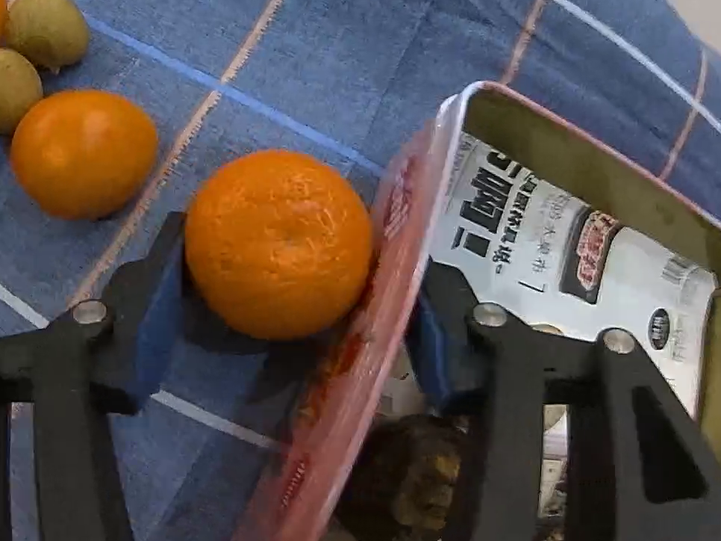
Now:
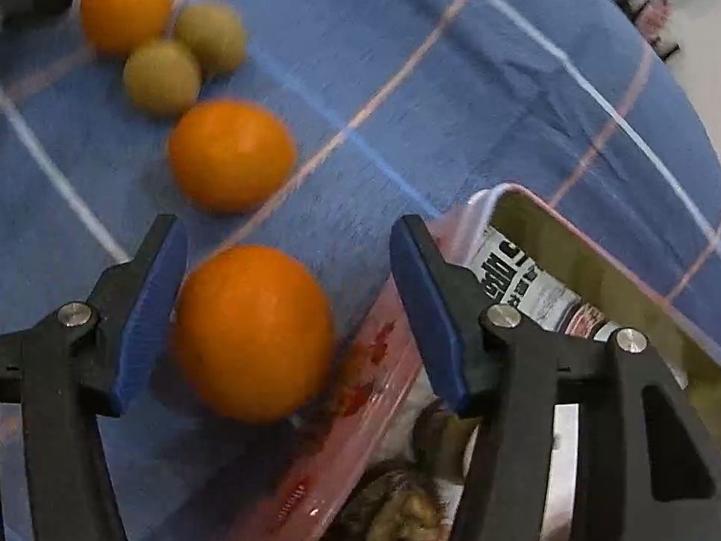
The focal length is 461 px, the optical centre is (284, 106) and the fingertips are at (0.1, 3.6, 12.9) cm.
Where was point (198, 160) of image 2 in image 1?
[41, 169]
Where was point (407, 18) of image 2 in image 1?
out of view
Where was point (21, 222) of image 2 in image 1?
out of view
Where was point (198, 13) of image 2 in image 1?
[24, 7]
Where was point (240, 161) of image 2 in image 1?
[87, 158]
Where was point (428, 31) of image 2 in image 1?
out of view
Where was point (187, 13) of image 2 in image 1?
[16, 9]
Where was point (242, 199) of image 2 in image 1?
[108, 197]
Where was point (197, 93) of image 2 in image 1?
[38, 94]
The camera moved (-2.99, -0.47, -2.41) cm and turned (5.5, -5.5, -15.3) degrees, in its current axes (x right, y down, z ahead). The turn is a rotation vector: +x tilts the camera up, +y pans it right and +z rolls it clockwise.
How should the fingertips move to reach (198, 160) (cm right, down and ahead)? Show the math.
In image 1: (41, 169)
Lens distortion: too large to triangulate
Depth ≈ 13.0 cm
Right of the camera = (x − centre x) × depth ÷ focal length = (198 − 284) × 13.0 ÷ 461 = -2.4 cm
Down from the camera = (y − centre y) × depth ÷ focal length = (160 − 106) × 13.0 ÷ 461 = 1.5 cm
Offset = (right, down, depth) − fingertips = (-2.4, 1.5, 13.0) − (0.1, 3.6, 12.9) = (-2.5, -2.1, 0.1) cm
Between the fingers? no
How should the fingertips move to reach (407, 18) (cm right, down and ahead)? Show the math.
In image 1: out of view, so can't triangulate
Depth ≈ 19.0 cm
Right of the camera ≈ 5.3 cm
Down from the camera ≈ -3.8 cm
Offset = (right, down, depth) − fingertips = (5.3, -3.8, 19.0) − (0.1, 3.6, 12.9) = (5.2, -7.4, 6.1) cm
Between the fingers? no
